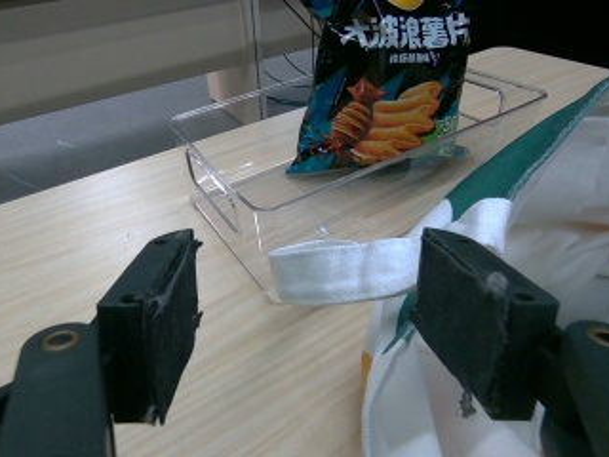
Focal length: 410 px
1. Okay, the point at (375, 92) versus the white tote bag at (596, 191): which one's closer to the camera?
The white tote bag at (596, 191)
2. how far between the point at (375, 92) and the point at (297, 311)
17.2 cm
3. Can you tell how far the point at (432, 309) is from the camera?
9.7 cm
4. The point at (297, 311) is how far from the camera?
26.6 cm
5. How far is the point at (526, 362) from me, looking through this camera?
7.3 cm
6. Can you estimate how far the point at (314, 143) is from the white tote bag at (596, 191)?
19.3 cm
